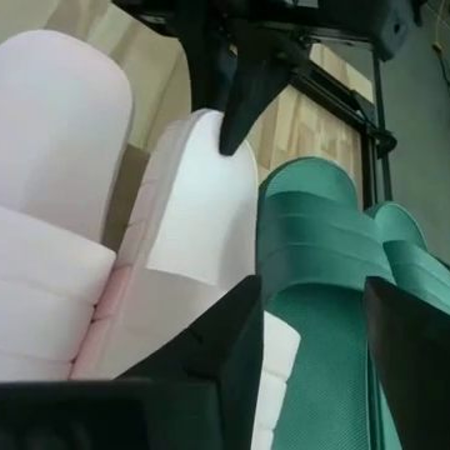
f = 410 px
Is the fingertip distance to the teal-green slide near (319, 294) shorter than 0.1 m? Answer yes or no.
no
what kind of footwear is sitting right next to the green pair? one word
slides
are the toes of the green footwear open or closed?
open
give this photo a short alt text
a robot gripper reaches over pale pink, white and green slide sandals lined up side by side.
